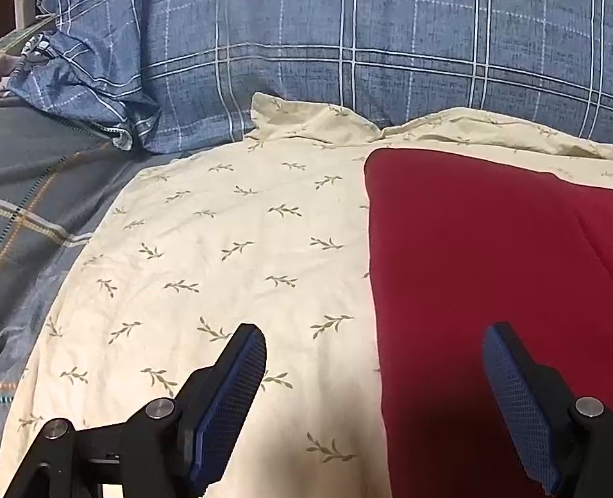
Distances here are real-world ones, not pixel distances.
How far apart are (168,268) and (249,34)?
0.278m

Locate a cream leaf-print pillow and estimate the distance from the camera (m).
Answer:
(215, 250), 0.288 m

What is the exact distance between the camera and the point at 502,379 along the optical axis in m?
0.092

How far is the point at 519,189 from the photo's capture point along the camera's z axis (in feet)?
0.700

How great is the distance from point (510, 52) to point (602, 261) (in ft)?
0.997

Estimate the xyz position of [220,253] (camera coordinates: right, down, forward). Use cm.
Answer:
(-6.3, 0.4, 28.5)

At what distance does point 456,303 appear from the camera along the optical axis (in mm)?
173

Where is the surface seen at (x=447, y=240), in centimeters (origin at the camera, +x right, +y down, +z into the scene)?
(7.4, -0.4, 19.9)

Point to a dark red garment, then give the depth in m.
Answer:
(517,301), 0.165 m

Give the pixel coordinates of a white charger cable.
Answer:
[23,0]

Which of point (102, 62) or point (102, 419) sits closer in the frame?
point (102, 419)

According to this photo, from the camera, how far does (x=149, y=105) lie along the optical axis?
17.40 inches

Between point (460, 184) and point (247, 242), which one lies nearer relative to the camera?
point (460, 184)

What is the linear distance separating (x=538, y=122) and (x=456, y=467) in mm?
410

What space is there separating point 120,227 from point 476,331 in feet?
0.989

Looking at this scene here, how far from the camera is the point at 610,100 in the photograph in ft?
1.146

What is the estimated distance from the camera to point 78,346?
23.1 cm

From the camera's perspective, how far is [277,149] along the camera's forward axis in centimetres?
38.9

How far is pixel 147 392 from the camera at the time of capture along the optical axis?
20.0cm

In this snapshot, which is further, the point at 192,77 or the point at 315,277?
the point at 192,77

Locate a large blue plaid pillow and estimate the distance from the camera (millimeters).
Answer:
(420,6), 360 millimeters
